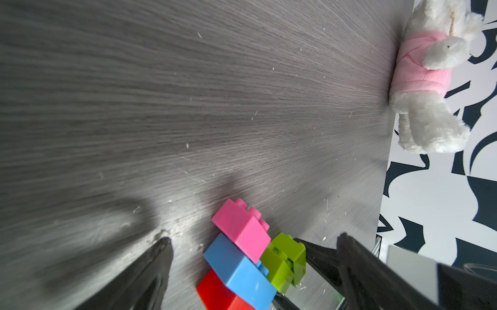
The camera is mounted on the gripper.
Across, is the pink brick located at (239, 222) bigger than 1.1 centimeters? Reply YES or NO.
YES.
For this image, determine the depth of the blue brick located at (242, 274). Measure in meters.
Approximately 0.113 meters.
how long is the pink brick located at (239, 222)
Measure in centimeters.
Approximately 4.2 centimeters.
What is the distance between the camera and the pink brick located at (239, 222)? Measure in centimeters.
Approximately 11.6 centimeters.
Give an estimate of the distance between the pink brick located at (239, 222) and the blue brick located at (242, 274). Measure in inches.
Approximately 1.2 inches.
